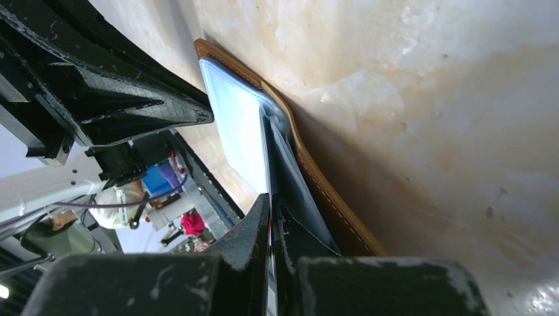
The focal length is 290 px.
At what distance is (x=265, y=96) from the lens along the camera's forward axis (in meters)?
0.127

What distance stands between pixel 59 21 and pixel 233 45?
0.083 m

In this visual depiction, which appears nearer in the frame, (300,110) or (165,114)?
(300,110)

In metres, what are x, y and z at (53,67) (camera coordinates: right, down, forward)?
(-0.117, -0.048, 0.145)

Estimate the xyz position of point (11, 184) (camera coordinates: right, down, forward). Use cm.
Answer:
(-37.1, 3.4, 38.9)

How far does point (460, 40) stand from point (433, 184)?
3.8 cm

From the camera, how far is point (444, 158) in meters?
0.070

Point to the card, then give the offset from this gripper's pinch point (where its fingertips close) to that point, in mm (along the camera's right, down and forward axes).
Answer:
[266, 155], offset (-2, -23, -14)

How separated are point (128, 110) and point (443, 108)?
17.3 cm

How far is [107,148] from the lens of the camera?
496 mm

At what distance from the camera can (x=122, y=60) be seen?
157mm

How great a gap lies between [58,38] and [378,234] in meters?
0.168

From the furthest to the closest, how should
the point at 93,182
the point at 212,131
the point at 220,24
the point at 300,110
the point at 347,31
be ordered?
the point at 93,182
the point at 212,131
the point at 220,24
the point at 300,110
the point at 347,31

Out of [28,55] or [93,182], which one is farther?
[93,182]

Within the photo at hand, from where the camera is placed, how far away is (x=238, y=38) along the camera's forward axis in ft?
0.421

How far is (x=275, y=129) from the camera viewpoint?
127 millimetres

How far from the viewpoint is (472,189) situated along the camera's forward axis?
0.224 ft

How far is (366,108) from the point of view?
0.084 metres
